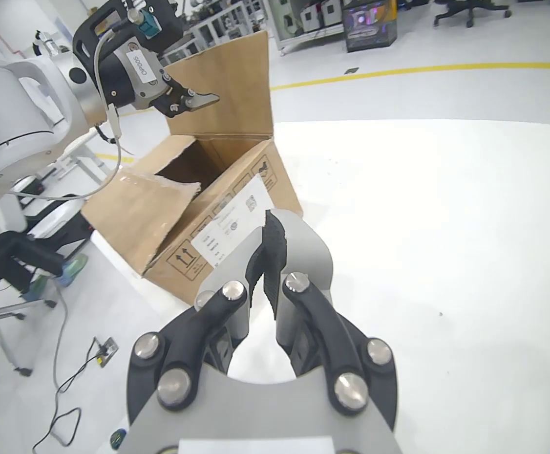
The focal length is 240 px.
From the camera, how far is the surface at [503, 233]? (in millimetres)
285 mm.
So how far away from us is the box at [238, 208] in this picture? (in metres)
0.304 m.
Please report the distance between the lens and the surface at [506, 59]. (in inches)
59.4 in.
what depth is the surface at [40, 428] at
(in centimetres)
96.7 cm.
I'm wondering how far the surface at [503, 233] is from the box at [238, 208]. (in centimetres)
34.0 cm.
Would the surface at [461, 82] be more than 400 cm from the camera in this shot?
No.
